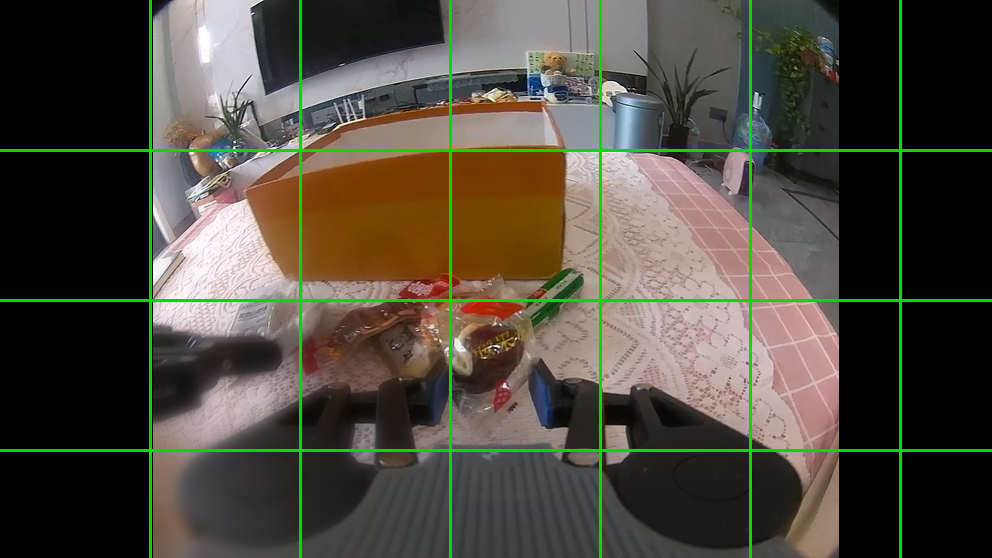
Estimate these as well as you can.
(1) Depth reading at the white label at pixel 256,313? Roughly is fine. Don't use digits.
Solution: Twenty-five centimetres.
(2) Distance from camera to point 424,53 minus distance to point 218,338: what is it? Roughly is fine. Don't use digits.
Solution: One hundred thirty-one centimetres.
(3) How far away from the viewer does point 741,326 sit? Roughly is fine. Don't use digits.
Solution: Twenty-one centimetres.
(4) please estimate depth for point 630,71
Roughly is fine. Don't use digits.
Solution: One hundred forty-eight centimetres.
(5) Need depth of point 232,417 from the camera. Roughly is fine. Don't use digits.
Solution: Eighteen centimetres.
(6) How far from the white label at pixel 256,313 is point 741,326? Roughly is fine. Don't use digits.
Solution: Forty-four centimetres.
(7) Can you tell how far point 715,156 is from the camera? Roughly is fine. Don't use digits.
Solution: One hundred fifty-nine centimetres.
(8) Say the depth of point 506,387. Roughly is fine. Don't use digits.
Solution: Twelve centimetres.
